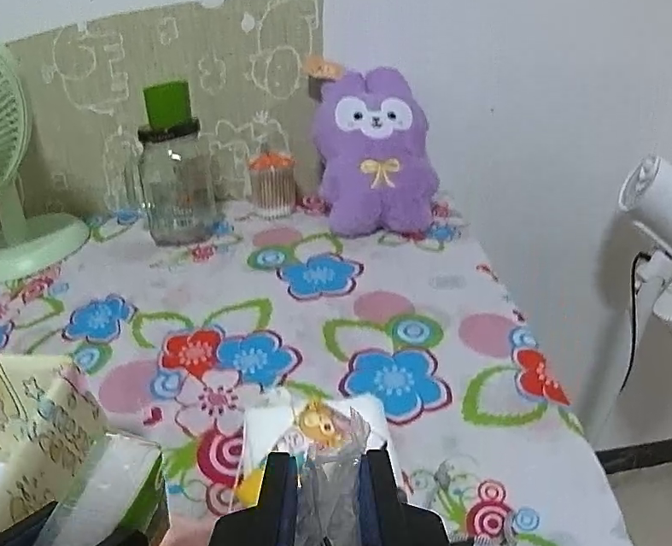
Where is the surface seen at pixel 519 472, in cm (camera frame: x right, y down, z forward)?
(11.5, 12.1, 29.5)

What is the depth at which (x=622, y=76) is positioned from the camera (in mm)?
661

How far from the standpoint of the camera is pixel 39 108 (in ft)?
2.105

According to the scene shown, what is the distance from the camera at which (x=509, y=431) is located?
326mm

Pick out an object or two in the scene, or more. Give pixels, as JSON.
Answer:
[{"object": "clear crinkly bag", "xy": [327, 519]}]

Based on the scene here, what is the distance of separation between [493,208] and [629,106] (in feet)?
0.903

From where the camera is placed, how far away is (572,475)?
289mm

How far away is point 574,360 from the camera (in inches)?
35.41

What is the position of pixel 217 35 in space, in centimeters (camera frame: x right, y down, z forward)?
(-15.0, -31.2, 62.3)

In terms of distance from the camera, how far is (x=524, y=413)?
34.0 centimetres

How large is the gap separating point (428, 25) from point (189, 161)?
1.154 feet

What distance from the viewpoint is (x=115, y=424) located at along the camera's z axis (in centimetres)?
34.3

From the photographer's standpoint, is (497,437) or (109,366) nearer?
(497,437)

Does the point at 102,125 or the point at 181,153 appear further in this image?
the point at 102,125

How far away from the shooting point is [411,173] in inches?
23.14

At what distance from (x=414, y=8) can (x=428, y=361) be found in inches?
18.50

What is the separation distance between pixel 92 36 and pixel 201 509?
61.6 cm
